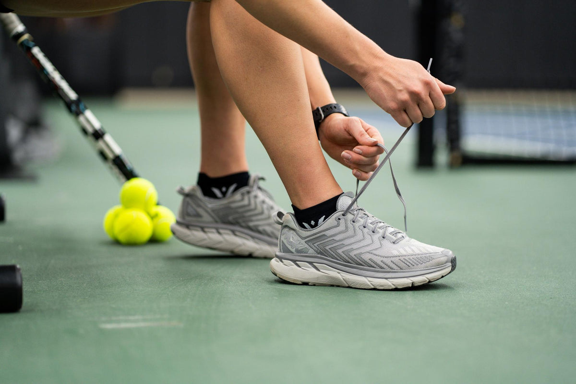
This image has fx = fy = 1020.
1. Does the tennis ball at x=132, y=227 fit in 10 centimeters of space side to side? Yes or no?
Yes.
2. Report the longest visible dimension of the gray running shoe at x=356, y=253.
10.3 inches.
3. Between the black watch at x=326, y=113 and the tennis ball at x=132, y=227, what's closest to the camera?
The black watch.
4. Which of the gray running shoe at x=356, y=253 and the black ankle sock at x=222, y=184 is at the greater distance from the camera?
The black ankle sock.
